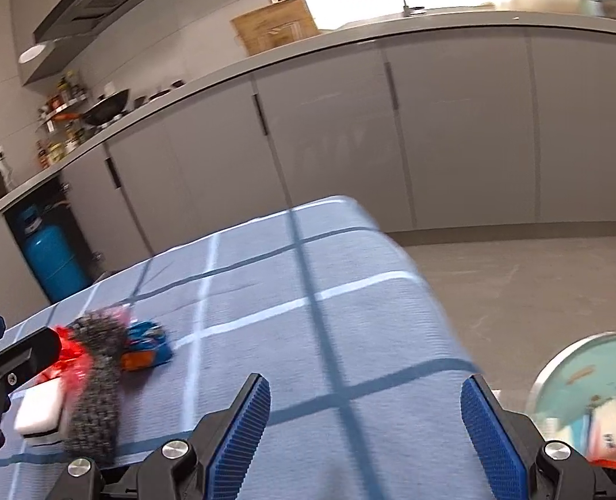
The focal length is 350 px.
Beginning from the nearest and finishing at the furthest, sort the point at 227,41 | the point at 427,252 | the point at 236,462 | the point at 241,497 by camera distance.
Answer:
1. the point at 236,462
2. the point at 241,497
3. the point at 427,252
4. the point at 227,41

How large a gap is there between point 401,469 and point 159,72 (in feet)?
6.981

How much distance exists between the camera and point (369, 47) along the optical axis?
901 mm

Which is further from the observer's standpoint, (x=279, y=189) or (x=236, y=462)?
(x=279, y=189)

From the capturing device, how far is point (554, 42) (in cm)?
69.6

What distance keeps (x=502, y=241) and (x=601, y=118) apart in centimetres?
56.0

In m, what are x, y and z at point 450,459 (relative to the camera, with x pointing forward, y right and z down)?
(0.134, 0.064, 0.097)

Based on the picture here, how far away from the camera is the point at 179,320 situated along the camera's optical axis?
1.039ft

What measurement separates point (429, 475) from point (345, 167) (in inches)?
41.95

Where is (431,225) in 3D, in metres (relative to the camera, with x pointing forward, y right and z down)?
(1.141, 0.411, -0.088)

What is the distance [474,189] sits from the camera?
1023 millimetres

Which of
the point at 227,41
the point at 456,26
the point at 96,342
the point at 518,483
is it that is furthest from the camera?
the point at 227,41

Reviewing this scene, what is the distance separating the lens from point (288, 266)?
0.341 metres

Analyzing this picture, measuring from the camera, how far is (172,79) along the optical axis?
170.7 cm

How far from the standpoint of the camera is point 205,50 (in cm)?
157.6

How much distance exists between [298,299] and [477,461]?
19.0cm

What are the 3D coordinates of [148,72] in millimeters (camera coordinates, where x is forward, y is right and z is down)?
(1720, -951, -1033)

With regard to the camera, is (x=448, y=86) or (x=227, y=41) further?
(x=227, y=41)

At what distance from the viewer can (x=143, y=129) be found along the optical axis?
1.276 meters

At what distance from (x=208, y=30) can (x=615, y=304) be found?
6.660 ft

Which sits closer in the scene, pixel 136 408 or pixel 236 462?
pixel 236 462

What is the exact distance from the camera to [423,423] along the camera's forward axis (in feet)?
0.516

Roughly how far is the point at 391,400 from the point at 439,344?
5.2 cm
